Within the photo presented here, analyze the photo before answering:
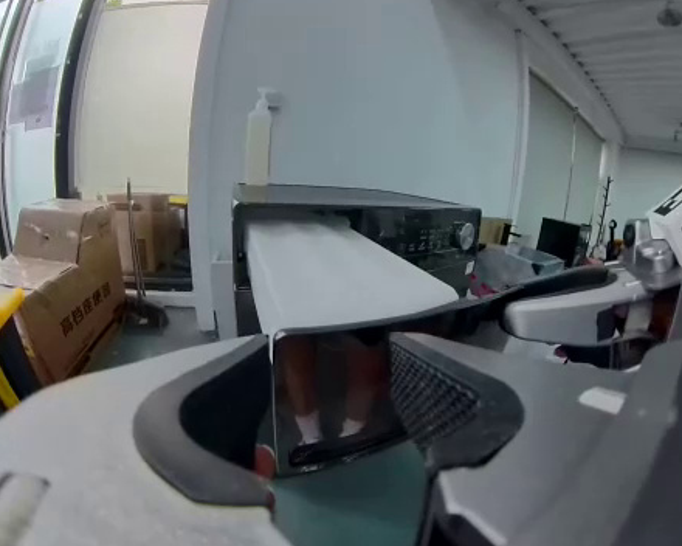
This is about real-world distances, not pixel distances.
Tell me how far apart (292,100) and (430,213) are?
2.992 ft

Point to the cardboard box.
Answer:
(68, 293)

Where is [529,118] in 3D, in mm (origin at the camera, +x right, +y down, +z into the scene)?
(1785, -1331, 1529)

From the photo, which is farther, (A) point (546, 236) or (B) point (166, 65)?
(A) point (546, 236)

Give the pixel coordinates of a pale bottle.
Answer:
(258, 138)

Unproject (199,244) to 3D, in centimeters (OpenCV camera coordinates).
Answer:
(-67.7, -11.7, 100.9)

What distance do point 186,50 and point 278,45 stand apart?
61.4 centimetres

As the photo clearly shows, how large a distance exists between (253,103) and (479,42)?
1.63 metres

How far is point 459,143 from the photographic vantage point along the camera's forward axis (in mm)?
1266

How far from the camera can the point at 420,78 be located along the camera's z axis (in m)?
1.01

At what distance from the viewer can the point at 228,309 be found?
1.05 meters

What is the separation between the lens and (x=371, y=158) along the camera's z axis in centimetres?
112.7

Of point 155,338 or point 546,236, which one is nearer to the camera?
point 155,338

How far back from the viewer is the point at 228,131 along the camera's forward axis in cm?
86.2

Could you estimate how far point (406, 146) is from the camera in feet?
3.81

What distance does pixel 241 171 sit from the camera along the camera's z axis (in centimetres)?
95.6

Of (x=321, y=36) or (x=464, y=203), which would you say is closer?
(x=321, y=36)

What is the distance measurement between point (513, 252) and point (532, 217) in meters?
0.81

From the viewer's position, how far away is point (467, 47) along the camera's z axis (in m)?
1.00
